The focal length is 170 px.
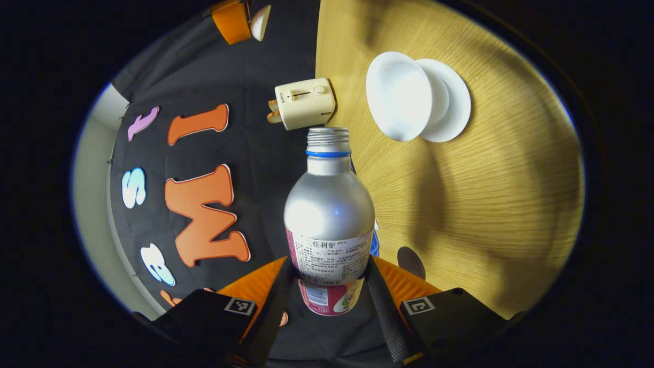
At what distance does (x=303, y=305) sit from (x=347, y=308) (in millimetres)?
447

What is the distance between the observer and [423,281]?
0.272ft

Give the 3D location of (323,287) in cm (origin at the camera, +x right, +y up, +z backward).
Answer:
(-0.2, -8.3, -10.1)

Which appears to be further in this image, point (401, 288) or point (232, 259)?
point (232, 259)

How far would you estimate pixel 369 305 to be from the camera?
0.45 m

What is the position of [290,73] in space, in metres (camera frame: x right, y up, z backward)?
(-0.131, 0.450, -0.482)

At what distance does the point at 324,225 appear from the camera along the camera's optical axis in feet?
0.29

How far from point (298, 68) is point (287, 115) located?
30.7 centimetres

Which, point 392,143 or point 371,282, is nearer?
point 371,282

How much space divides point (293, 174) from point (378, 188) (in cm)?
29.9

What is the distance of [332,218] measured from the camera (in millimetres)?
87

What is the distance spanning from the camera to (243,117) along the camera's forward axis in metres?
0.50

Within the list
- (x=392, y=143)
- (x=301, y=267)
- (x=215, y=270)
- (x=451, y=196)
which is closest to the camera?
(x=301, y=267)

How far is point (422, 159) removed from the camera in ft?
0.56

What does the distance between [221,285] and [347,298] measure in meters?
0.53

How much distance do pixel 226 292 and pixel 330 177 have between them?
0.346 feet

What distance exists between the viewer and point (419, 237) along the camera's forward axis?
19.9 centimetres

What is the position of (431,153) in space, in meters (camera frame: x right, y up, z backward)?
(0.109, 0.037, -0.153)

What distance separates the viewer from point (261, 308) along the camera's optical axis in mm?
63

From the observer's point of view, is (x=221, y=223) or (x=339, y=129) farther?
(x=221, y=223)

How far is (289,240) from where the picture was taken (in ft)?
0.34

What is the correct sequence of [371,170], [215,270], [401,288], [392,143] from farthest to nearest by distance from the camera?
[215,270] > [371,170] > [392,143] > [401,288]

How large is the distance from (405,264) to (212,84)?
32.69 inches
